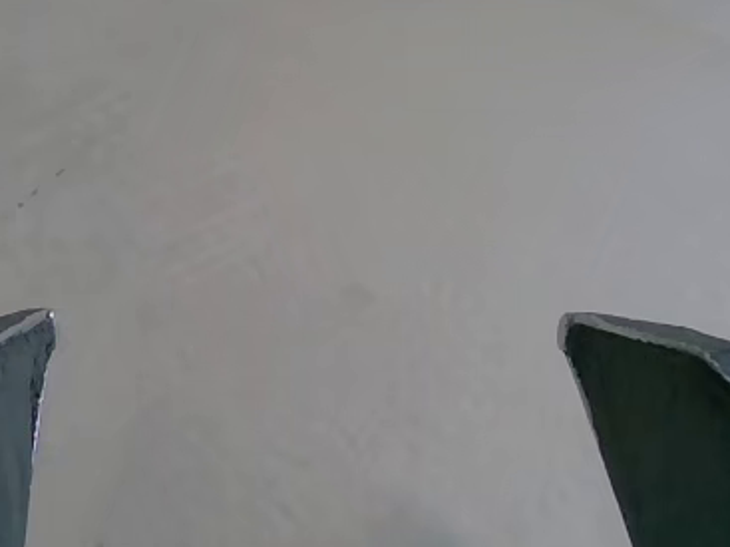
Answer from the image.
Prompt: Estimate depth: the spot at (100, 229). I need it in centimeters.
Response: The camera is 15.8 centimeters from the spot at (100, 229).

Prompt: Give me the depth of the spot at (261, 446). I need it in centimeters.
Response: About 12.9 centimeters from the camera.

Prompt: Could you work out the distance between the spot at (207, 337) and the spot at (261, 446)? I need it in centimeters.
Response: Just about 2.5 centimeters.

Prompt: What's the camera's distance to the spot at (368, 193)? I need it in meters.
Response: I'd estimate 0.170 meters.

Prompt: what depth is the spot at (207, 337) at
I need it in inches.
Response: I'd estimate 5.6 inches.

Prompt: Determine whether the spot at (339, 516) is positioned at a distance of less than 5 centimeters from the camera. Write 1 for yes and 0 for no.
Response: 0

